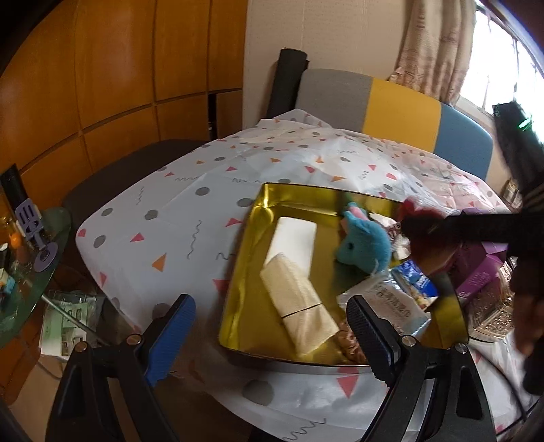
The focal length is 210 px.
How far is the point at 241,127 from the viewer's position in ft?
4.641

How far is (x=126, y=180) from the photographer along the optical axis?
475 mm

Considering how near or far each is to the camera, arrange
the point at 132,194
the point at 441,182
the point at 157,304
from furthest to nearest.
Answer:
1. the point at 441,182
2. the point at 132,194
3. the point at 157,304

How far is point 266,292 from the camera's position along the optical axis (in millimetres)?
246

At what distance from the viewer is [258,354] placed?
190 millimetres

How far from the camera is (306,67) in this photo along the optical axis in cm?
92.7

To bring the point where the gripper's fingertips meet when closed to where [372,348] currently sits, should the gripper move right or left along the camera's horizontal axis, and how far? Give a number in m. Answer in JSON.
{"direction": "right", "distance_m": 0.046}

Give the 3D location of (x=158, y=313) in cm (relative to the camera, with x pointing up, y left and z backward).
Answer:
(-9.2, 13.4, -21.4)

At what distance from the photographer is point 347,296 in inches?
8.86

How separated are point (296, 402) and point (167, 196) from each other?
42.5cm

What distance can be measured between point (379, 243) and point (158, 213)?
14.67 inches

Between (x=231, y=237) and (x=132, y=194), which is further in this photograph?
(x=132, y=194)

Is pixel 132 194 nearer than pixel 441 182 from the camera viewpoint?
Yes

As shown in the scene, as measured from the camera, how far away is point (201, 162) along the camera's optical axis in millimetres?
534

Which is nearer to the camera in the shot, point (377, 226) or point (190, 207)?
point (377, 226)

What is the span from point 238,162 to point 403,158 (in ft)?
2.360

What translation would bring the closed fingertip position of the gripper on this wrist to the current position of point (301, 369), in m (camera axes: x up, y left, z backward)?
(-0.082, -0.028, -0.026)

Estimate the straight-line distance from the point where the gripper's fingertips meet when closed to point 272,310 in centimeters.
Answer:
10.9

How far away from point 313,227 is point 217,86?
1.202 meters

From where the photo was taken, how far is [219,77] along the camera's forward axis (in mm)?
979

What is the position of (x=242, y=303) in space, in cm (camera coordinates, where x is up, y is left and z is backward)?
(-7.7, 3.2, -23.3)

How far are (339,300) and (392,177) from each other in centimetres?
47.3

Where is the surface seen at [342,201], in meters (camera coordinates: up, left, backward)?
(0.064, -0.130, -0.352)

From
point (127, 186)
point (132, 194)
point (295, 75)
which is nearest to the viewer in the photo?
point (132, 194)

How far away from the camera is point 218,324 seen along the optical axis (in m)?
0.214

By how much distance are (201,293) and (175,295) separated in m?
0.035

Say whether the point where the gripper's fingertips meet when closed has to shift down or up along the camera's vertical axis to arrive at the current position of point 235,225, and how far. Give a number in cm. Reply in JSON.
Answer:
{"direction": "up", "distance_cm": 5.5}
